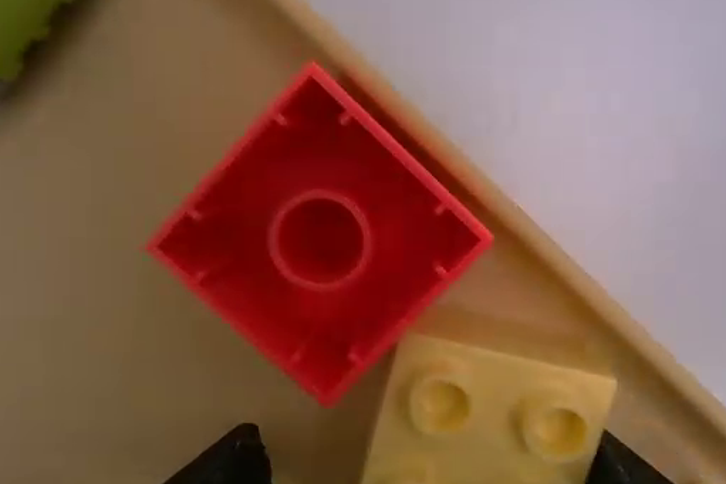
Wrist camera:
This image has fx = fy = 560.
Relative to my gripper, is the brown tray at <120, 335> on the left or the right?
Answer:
left
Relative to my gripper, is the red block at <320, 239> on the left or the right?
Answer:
left
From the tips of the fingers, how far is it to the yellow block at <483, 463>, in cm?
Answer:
2.2
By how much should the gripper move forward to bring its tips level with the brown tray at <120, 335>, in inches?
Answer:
0.4
